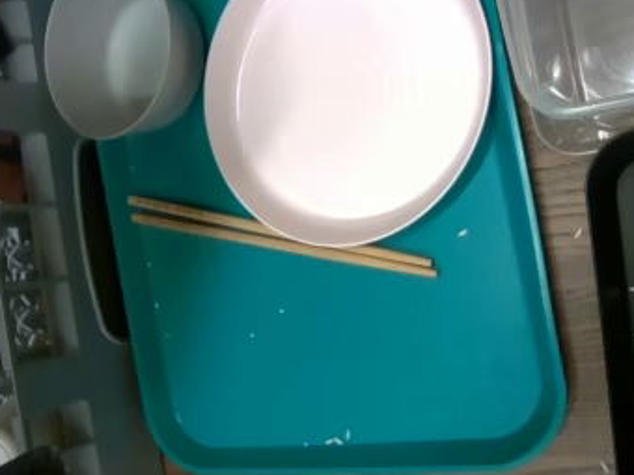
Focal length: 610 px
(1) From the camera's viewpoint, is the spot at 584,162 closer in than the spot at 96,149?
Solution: Yes.
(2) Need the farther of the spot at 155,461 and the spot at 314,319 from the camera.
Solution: spot at 155,461
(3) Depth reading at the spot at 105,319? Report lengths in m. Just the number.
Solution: 0.449
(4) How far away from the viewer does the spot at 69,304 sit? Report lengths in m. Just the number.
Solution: 0.429
